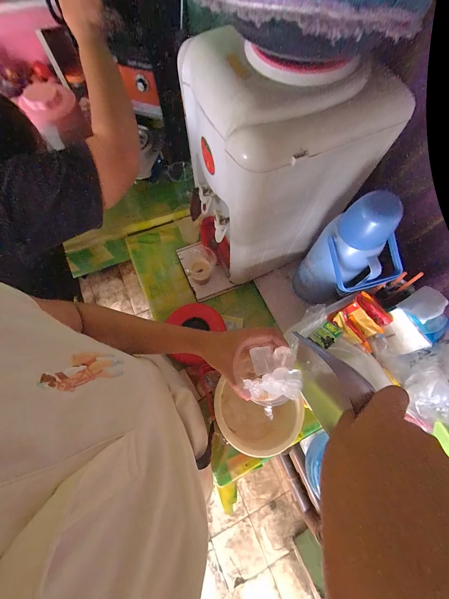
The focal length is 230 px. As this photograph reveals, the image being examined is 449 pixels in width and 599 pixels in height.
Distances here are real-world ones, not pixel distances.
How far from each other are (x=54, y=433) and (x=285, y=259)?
0.691 meters

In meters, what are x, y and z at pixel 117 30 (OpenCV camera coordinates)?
(-0.246, -0.617, 0.520)

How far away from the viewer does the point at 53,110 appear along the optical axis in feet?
2.147

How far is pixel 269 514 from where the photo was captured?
109.9 centimetres

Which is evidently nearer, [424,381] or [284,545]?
[424,381]

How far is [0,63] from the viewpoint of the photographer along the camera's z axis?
80.9cm

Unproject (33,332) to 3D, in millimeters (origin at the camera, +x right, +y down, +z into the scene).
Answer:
(-159, 27, 188)

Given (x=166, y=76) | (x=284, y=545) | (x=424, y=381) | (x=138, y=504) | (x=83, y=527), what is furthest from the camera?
(x=284, y=545)

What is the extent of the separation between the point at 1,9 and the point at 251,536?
214.0 cm

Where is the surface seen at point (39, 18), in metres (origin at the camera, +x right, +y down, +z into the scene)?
(-0.550, -0.835, 0.672)

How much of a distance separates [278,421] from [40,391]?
48.0cm

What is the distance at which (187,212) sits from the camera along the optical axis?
0.814 metres

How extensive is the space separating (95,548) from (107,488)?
0.029 m

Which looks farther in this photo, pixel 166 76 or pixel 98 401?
pixel 166 76

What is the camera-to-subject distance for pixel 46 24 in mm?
689

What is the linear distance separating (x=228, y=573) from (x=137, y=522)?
138.4 centimetres

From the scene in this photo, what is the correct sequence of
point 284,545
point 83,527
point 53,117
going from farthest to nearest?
point 284,545, point 53,117, point 83,527

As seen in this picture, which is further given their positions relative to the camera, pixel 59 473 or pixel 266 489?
pixel 266 489

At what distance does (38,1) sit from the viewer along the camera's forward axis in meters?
0.643

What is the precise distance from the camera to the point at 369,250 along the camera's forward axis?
444 mm

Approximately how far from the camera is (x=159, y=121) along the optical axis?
74.1 cm

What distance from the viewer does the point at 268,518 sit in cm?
109.6

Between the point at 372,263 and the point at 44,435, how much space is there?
545 millimetres
